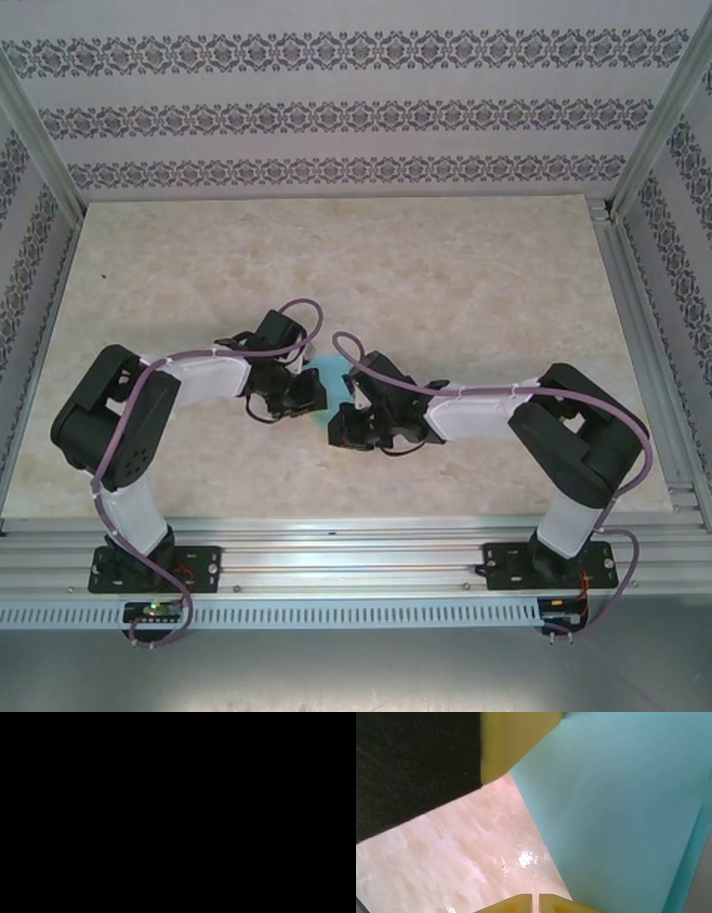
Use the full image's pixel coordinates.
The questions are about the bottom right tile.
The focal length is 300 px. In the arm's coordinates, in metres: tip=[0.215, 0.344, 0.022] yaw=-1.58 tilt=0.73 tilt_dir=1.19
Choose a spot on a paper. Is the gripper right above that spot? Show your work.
Paper: at (632, 801)
Spot straight below the gripper: (561, 890)
Error right in the picture ≈ 0.024 m
Error up in the picture ≈ 0.035 m
Picture right, in the arm's axes = (cos(yaw), sin(yaw)) = (cos(-1.58), sin(-1.58)) = (-0.009, -1.000)
Picture up, in the arm's axes = (-sin(yaw), cos(yaw)) = (1.000, -0.009)
Move = error right × picture right + error up × picture up = 0.024 × (-0.009, -1.000) + 0.035 × (1.000, -0.009) = (0.035, -0.024) m
Goal = tip + move = (0.215, 0.344) + (0.035, -0.024) = (0.250, 0.320) m
Distance to move = √(0.035² + (-0.024)²) = 0.042 m
Lined up (within 0.02 m)? 0.042 ≥ 0.02, so no
